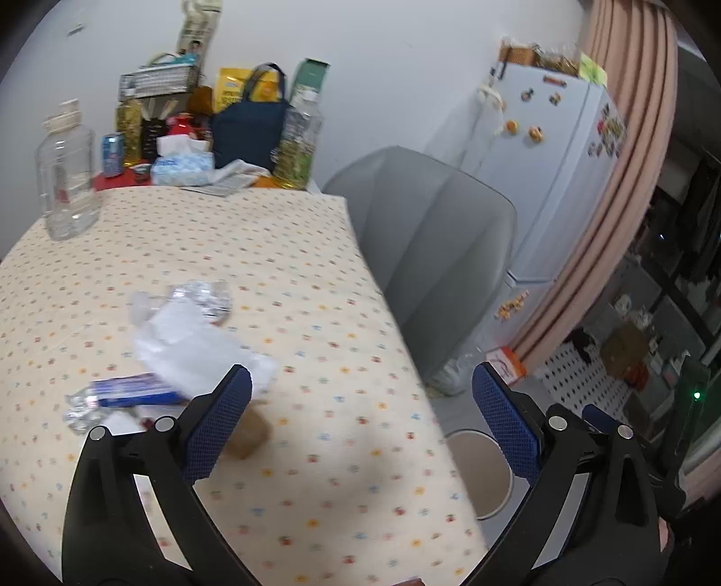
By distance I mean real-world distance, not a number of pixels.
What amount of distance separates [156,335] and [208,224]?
0.26m

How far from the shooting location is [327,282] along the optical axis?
1.178 feet

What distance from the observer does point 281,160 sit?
56.5cm

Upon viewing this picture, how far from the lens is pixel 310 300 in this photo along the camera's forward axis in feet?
1.06

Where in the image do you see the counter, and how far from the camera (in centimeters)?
[293, 252], 39.2 centimeters

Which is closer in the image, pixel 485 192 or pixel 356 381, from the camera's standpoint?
pixel 356 381

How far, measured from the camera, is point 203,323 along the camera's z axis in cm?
21.1

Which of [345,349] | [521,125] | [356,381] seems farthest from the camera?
[521,125]

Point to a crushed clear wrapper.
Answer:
(203,295)

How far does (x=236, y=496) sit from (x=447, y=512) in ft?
0.54

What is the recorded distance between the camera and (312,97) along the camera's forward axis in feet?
1.62

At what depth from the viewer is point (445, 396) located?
1143 millimetres

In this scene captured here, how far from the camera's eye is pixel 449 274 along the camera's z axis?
56.2 centimetres

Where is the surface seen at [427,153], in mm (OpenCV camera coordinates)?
(291, -586, 1072)

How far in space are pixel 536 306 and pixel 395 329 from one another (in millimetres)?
1238

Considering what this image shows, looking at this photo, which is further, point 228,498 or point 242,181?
point 242,181

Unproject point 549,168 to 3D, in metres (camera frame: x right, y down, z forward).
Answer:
(0.672, -0.427, 0.746)

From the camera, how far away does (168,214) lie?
38.1 cm

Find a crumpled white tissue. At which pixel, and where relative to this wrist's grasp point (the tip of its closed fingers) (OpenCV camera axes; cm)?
(193, 342), offset (-13.0, 0.8, 5.6)

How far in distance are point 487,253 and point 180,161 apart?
2.136 feet

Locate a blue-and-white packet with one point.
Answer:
[130, 390]

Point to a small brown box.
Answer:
(250, 435)
